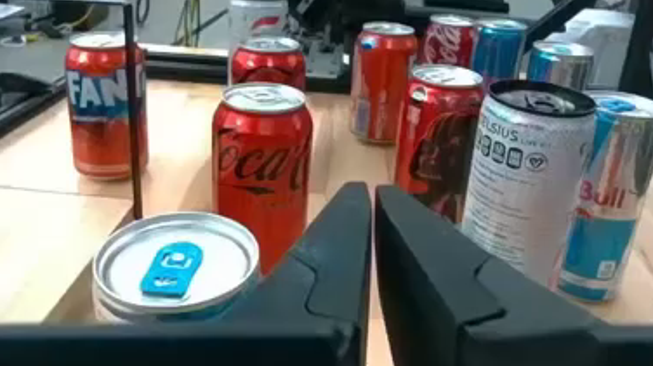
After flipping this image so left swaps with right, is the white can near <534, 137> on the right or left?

left

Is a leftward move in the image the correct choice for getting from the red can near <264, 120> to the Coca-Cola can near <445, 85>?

no

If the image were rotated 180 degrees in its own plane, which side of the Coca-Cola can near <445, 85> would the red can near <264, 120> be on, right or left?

right

